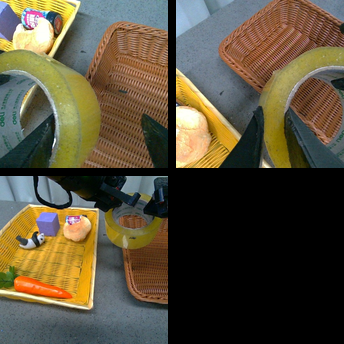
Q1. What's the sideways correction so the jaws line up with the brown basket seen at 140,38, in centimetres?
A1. 9.8cm to the right

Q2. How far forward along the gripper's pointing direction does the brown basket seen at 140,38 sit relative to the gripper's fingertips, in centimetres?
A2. approximately 19.9cm

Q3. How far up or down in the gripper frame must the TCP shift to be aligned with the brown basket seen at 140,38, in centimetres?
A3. 1.5cm up

